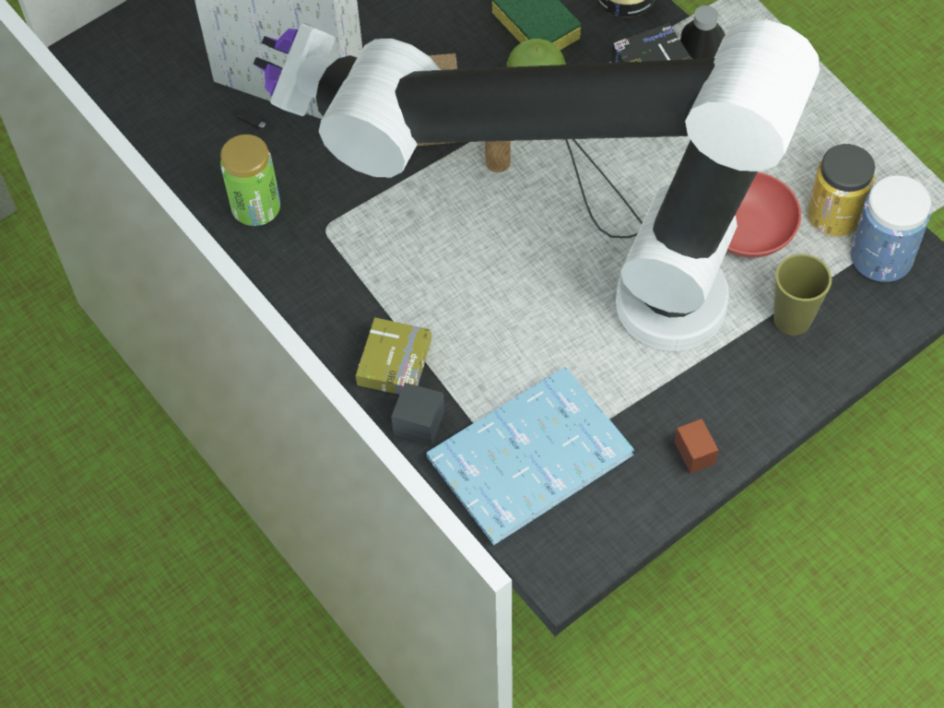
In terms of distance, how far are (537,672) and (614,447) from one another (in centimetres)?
63.9

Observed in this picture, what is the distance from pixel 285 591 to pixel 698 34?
105.3 cm

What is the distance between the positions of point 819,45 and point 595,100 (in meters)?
1.475

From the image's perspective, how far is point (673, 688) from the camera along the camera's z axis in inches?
103.08

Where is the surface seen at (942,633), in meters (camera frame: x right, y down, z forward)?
(0.703, 0.418, 2.651)

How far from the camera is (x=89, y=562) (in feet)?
8.980

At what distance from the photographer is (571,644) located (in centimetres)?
265.5

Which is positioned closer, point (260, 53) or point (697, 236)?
point (697, 236)

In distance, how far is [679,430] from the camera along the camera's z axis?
2096mm

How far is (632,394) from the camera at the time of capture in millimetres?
2163

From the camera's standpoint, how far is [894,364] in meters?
2.179

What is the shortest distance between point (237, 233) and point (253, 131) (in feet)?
0.538

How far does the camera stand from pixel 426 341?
217.5 centimetres

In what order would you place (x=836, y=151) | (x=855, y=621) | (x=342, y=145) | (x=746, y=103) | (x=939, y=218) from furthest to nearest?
1. (x=939, y=218)
2. (x=855, y=621)
3. (x=836, y=151)
4. (x=342, y=145)
5. (x=746, y=103)

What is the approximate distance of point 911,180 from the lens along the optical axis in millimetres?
2152

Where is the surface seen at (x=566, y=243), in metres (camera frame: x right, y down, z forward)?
(0.121, -0.141, 2.273)

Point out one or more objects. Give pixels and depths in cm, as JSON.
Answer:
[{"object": "jar", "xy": [250, 180], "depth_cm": 220.9}, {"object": "book", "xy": [529, 454], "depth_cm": 211.0}]

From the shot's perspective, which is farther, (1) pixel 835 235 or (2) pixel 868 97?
(2) pixel 868 97
